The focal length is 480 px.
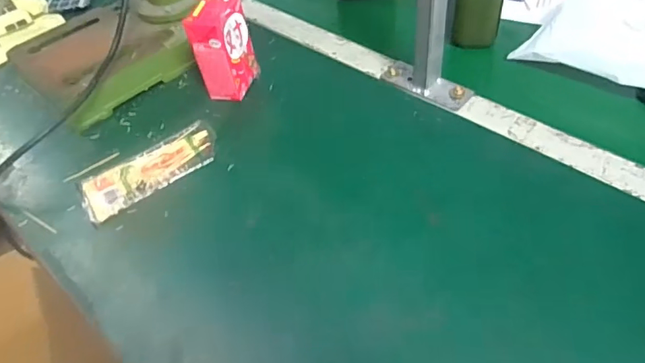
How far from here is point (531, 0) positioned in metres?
0.623

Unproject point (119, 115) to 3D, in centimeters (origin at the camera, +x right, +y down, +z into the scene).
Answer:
(-24.6, -8.1, 59.8)

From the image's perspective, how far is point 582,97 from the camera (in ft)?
1.941

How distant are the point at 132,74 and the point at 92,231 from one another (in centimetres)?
22.2

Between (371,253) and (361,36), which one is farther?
(361,36)

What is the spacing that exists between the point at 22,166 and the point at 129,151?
0.117 meters

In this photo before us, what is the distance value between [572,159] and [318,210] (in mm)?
257

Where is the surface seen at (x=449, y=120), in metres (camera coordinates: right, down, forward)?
(0.139, -0.066, 0.518)

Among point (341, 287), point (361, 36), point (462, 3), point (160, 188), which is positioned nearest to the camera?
point (341, 287)

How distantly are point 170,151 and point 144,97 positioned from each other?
0.402 feet

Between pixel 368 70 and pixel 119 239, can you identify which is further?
pixel 368 70

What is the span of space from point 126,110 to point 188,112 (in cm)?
8.2

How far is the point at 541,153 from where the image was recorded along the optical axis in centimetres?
47.4

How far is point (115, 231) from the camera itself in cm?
48.0

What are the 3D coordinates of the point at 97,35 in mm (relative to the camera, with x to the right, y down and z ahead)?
(-299, -195, 653)

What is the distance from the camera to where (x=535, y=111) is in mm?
638

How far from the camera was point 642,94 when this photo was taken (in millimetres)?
511

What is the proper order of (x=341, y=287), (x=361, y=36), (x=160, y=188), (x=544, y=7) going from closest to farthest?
(x=341, y=287) < (x=160, y=188) < (x=544, y=7) < (x=361, y=36)

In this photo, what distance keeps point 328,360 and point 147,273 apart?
0.598 feet

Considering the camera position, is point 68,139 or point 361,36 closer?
point 68,139

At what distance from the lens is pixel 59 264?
0.468 metres

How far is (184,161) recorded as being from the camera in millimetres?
525

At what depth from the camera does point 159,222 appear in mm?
484
